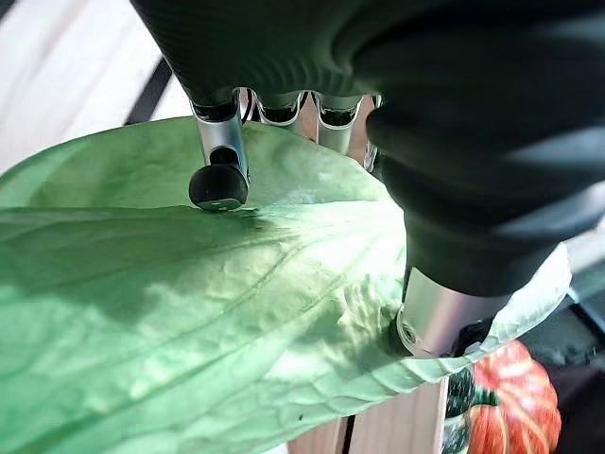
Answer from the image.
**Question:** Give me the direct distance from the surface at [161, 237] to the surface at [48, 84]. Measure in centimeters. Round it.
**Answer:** 20 centimeters

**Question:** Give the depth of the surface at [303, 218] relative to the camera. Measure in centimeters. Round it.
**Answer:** 13 centimeters

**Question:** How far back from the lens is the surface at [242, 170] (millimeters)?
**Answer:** 126 millimeters

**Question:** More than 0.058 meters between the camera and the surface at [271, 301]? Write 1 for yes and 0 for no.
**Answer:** 1

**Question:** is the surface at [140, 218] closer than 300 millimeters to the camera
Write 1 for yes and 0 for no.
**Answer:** 1

